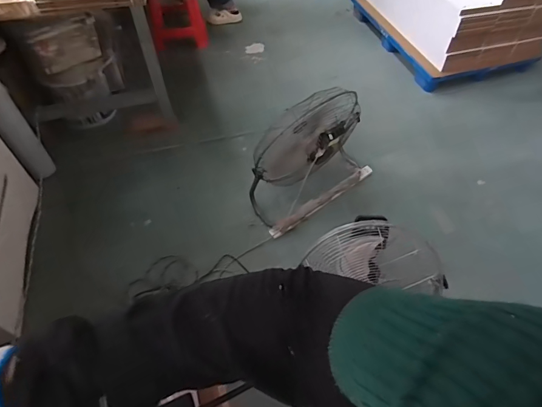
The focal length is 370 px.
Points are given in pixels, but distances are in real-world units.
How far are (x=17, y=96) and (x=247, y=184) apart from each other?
100.1 centimetres

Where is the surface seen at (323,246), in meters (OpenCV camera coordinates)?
(0.170, 0.130, 1.172)

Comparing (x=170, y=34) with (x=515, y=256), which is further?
(x=170, y=34)

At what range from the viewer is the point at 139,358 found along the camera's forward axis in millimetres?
272

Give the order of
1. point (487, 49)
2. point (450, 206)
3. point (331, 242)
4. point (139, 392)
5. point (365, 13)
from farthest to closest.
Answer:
point (365, 13)
point (487, 49)
point (450, 206)
point (331, 242)
point (139, 392)

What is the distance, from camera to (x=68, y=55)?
1.56 metres

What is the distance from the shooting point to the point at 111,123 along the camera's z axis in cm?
181.1

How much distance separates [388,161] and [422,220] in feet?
1.15

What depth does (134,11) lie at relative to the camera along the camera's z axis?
1.41 meters

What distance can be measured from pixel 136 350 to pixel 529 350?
243 millimetres

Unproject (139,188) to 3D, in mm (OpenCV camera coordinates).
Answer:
(-563, -75, 1681)

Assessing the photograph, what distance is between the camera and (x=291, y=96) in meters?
2.25

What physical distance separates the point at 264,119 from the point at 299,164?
93.1cm

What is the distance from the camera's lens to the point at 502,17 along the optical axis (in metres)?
1.79

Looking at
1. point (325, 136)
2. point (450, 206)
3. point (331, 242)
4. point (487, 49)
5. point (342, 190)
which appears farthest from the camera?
point (487, 49)

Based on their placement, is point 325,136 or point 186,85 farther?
point 186,85

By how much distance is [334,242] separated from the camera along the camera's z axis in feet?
3.68

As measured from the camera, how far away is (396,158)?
189.2cm

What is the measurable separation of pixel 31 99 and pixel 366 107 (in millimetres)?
1565

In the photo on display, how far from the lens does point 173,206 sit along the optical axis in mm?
1633

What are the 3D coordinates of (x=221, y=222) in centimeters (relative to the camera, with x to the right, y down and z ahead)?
(-20.1, 7.2, 161.0)

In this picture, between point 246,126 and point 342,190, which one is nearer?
point 342,190

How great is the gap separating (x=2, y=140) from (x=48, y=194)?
0.28 metres
